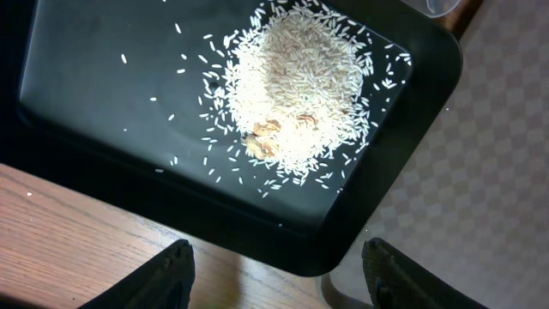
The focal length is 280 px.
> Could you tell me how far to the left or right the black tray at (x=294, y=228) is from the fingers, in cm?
1.6cm right.
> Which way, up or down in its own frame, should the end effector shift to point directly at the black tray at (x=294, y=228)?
Down.
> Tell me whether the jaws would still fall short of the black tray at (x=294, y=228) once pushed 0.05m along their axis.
Yes.
